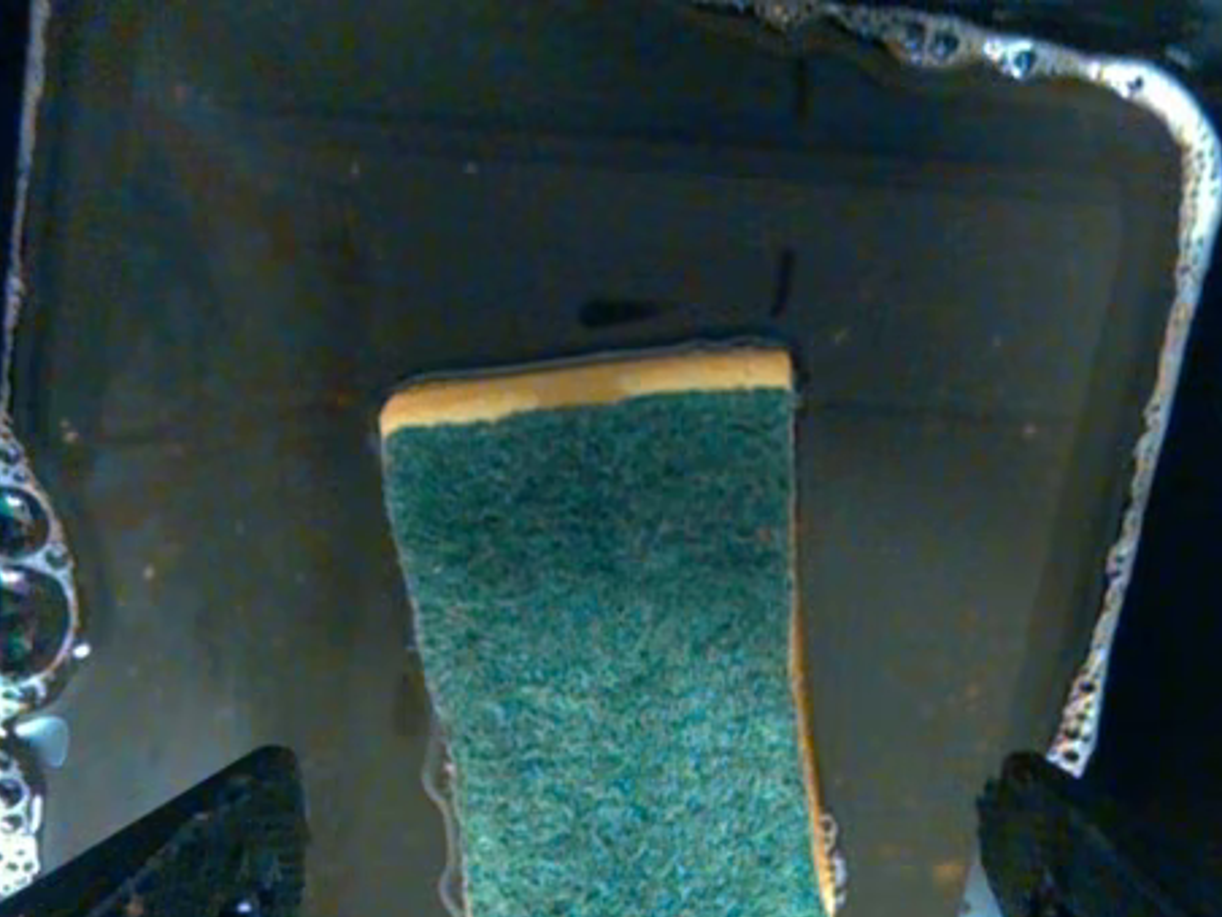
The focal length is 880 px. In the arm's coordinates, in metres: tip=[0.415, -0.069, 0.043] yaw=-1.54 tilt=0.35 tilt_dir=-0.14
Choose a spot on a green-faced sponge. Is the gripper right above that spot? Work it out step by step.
Green-faced sponge: at (601, 650)
Spot straight below the gripper: (630, 721)
Offset right in the picture: about -0.004 m
Offset up in the picture: about 0.010 m
Picture right, in the arm's axes = (cos(yaw), sin(yaw)) = (cos(-1.54), sin(-1.54)) = (0.031, -1.000)
Picture up, in the arm's axes = (-sin(yaw), cos(yaw)) = (1.000, 0.031)
Move = offset right * picture right + offset up * picture up = -0.004 * (0.031, -1.000) + 0.010 * (1.000, 0.031) = (0.010, 0.004) m
Target = tip + move = (0.415, -0.069) + (0.010, 0.004) = (0.425, -0.065) m
Length of the move = sqrt(0.010^2 + 0.004^2) = 0.011 m
Lined up (within 0.02 m)? 0.011 < 0.02, so yes
